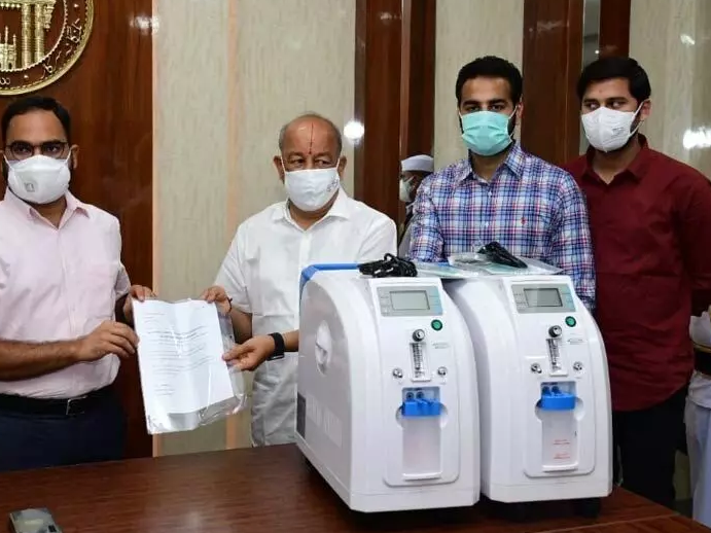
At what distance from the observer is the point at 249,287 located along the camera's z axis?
2.73 metres

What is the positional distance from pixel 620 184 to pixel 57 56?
6.58ft

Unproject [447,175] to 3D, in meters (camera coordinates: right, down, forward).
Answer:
(0.26, -0.26, 2.38)

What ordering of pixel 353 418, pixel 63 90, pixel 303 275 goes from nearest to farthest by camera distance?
pixel 353 418
pixel 303 275
pixel 63 90

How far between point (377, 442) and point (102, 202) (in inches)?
76.2

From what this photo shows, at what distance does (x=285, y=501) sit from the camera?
1.62 meters

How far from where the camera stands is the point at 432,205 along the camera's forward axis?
2.35 metres

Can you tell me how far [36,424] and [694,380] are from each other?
95.6 inches

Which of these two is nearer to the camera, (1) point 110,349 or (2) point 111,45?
(1) point 110,349

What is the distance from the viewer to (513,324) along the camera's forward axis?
5.23 feet

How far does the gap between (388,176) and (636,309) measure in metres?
1.48

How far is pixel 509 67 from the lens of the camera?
2341mm

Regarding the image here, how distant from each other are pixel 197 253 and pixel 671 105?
8.27 ft

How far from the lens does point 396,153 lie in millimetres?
3571

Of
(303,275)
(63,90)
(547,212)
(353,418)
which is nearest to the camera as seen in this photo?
(353,418)

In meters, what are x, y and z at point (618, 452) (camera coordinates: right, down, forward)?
(0.81, 0.58, 2.58)

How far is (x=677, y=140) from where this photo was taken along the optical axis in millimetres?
4201

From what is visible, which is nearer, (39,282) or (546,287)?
(546,287)

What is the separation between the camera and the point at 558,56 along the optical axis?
3.66 m

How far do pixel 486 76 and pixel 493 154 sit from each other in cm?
22

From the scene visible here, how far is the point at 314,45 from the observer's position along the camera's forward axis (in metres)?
3.44

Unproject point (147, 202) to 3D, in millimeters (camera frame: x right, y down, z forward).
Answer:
(-809, -251, 3126)

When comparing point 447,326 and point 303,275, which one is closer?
point 447,326
